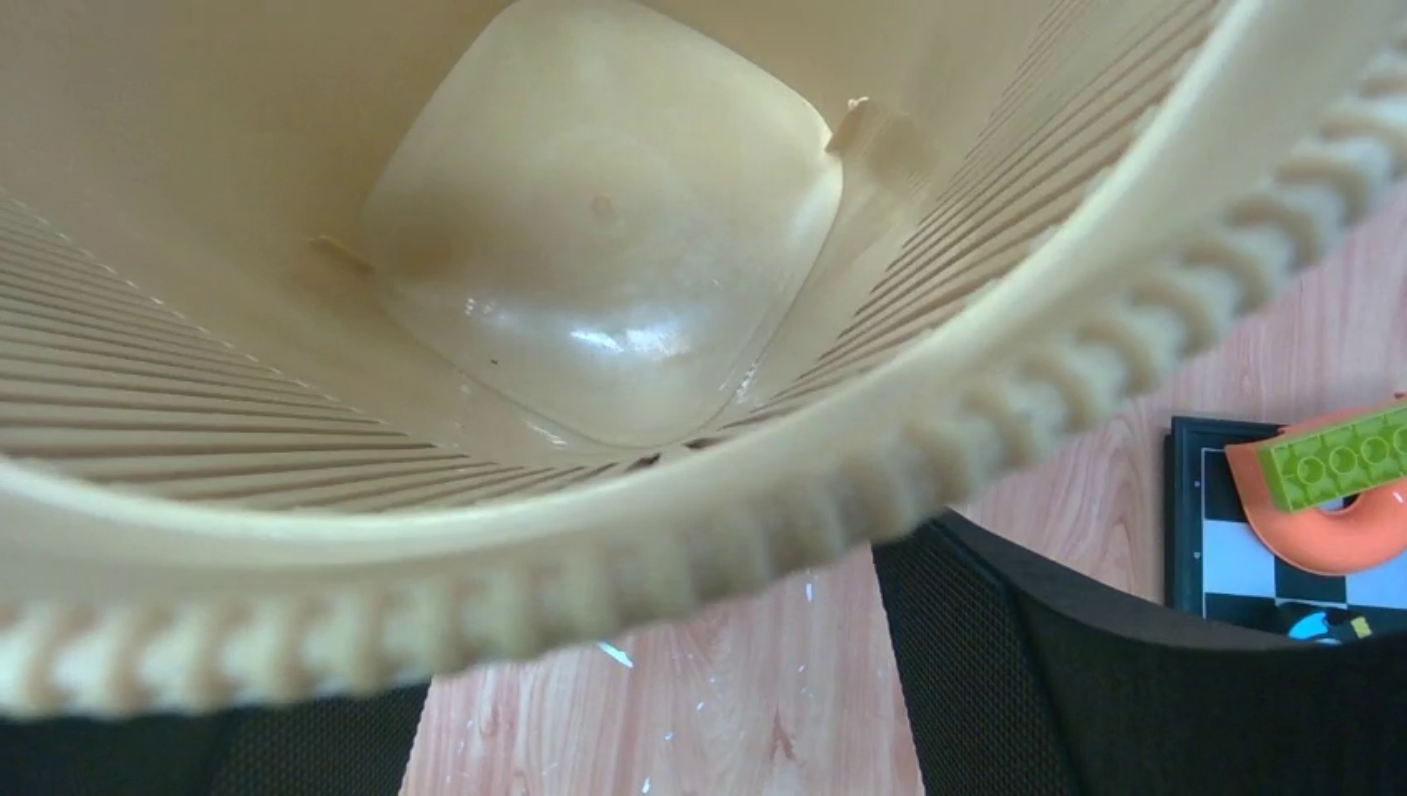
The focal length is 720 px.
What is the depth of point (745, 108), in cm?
35.7
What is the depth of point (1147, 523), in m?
0.375
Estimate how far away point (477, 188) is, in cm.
35.5
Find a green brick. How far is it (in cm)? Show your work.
Pixel: (1341, 460)
Opposite edges: (1330, 426), (1348, 495)
Size in the image = √((1348 - 1330)² + (495 - 426)²) = 71 px
True size ≈ 3.3 cm
Distance = focal length × true size / size in the image = 720 × 3.3 / 71 = 33.5 cm
